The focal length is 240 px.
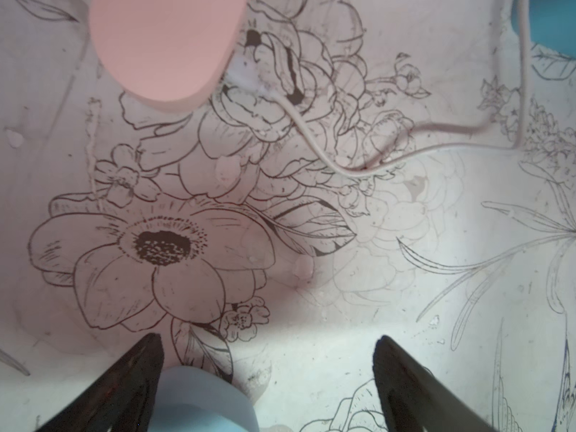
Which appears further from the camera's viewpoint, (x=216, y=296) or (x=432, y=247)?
(x=432, y=247)

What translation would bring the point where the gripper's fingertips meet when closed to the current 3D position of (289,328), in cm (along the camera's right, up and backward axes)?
(0.8, -0.5, -2.9)

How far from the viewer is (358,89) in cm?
11.8

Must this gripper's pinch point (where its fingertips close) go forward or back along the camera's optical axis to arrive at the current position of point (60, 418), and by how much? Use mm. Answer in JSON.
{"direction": "back", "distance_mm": 45}

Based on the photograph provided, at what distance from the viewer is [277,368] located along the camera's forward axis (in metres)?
0.126

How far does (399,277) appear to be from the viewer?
0.138 m

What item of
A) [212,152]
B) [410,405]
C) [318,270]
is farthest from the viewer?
[318,270]

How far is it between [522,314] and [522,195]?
7.2cm

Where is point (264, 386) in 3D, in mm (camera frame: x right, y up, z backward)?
(-13, -82, -125)

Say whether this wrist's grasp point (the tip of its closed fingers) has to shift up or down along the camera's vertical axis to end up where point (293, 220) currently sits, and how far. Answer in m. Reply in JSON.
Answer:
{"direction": "up", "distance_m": 0.047}

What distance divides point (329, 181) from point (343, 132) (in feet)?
0.076

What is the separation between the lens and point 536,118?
0.150 metres

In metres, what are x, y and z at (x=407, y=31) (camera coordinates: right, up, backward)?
(0.058, 0.084, -0.121)

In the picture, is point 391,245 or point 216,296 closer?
point 216,296

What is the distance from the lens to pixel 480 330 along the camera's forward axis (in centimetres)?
16.0

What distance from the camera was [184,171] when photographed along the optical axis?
0.101 meters

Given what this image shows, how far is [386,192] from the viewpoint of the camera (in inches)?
5.09

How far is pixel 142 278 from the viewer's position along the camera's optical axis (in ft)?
0.335

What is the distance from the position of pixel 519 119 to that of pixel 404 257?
0.099m

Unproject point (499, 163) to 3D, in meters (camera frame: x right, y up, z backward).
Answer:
(0.119, 0.028, -0.147)

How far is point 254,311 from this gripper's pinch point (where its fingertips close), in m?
0.025

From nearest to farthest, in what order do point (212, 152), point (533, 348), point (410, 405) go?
1. point (410, 405)
2. point (212, 152)
3. point (533, 348)

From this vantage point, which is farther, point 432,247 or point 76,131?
point 432,247

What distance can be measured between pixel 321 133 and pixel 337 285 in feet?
0.236

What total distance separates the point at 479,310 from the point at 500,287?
0.019m

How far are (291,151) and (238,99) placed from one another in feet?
0.103

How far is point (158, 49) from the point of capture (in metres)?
0.072
